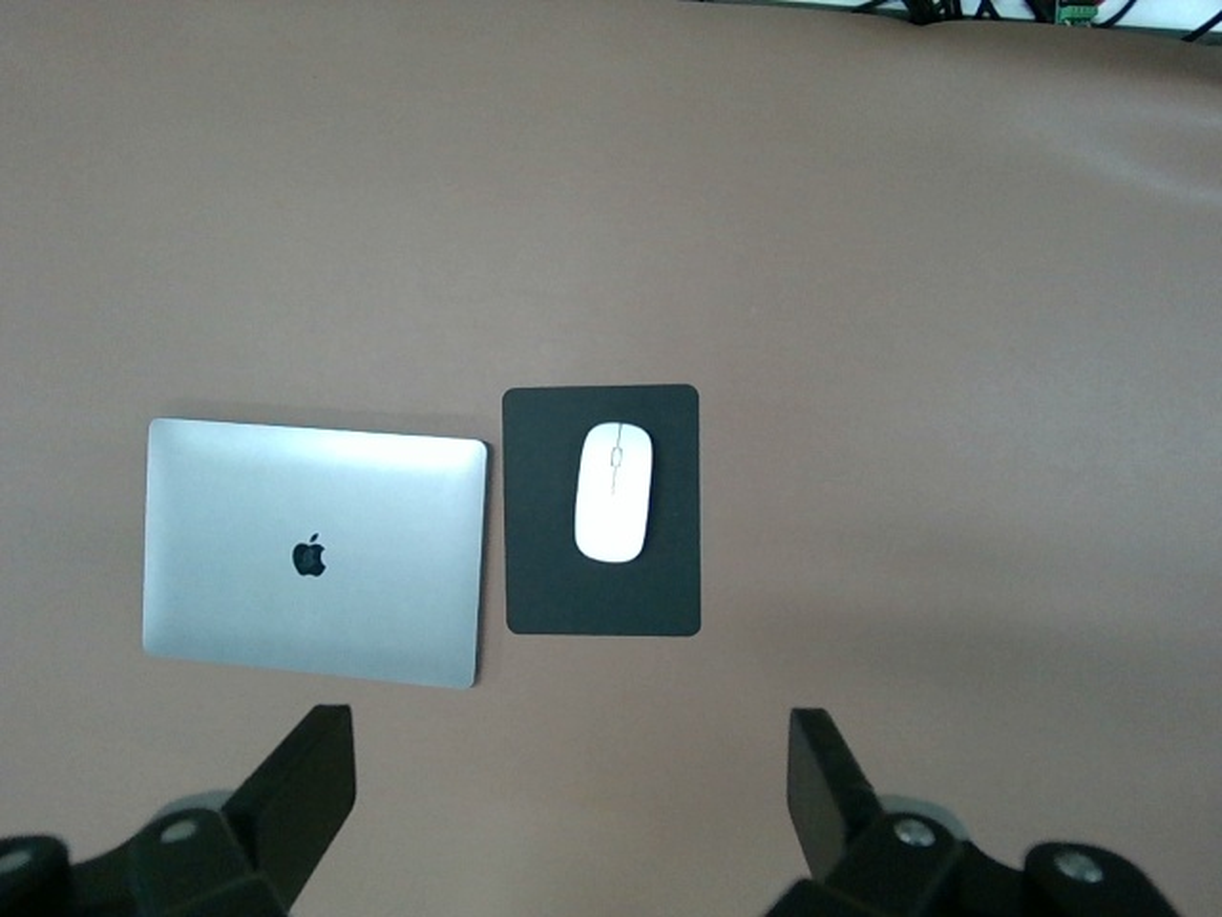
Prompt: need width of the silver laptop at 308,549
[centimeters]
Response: about 20.8 centimeters

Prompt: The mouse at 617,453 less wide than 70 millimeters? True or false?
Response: true

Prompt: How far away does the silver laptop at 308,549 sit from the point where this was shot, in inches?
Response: about 25.0 inches

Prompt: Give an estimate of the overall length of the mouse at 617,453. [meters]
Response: about 0.114 meters

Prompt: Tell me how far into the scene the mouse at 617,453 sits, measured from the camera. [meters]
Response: about 0.600 meters

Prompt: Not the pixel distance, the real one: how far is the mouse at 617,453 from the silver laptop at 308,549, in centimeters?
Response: about 28.0 centimeters

